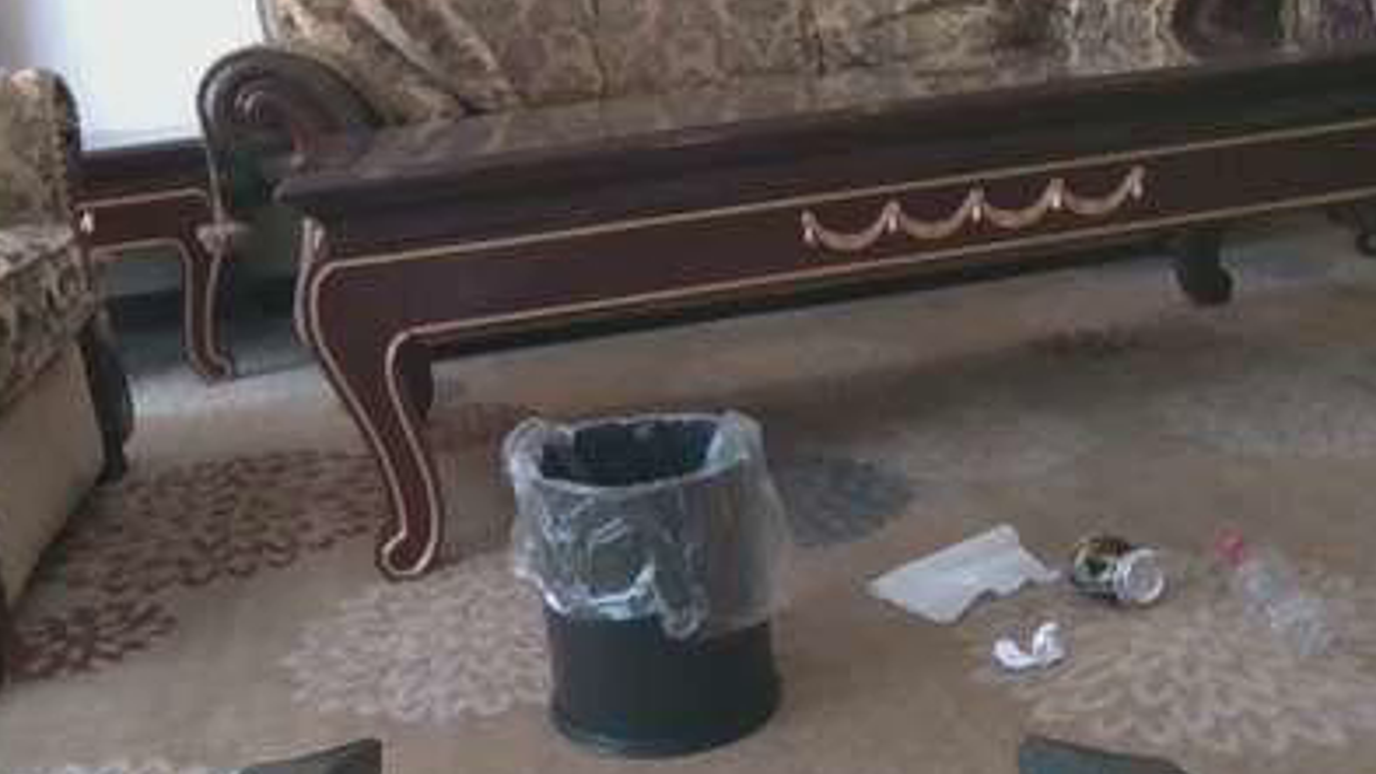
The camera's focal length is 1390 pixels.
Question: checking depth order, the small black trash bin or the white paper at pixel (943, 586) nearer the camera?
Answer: the small black trash bin

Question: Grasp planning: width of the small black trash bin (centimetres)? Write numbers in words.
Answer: twenty-one centimetres

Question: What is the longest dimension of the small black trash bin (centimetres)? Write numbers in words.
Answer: thirty-four centimetres

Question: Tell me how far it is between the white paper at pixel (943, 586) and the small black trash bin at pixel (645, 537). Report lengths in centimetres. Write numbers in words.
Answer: forty-seven centimetres

